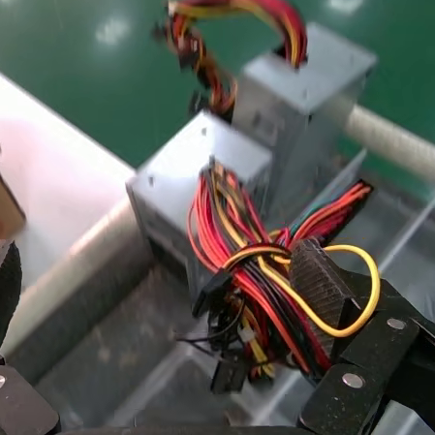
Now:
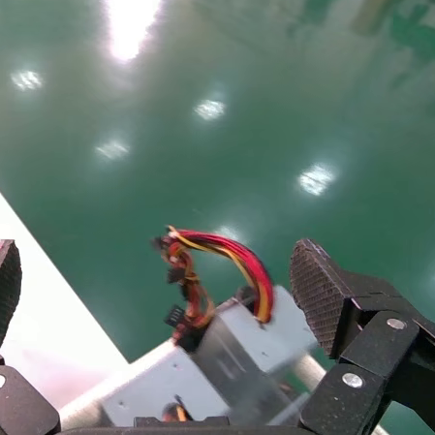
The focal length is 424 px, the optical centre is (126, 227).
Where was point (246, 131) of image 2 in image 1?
out of view
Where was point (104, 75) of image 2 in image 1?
out of view
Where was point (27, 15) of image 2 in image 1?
out of view
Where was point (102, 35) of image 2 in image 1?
out of view
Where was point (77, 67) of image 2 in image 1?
out of view
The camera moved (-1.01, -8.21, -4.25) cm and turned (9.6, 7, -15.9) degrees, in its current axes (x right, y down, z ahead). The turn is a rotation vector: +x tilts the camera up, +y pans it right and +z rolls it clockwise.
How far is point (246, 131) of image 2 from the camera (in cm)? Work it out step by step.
Same point in image 1: out of view, so can't triangulate
Estimated depth ≈ 228.7 cm
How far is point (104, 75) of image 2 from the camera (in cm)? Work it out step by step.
Same point in image 1: out of view, so can't triangulate
Estimated depth ≈ 236.9 cm
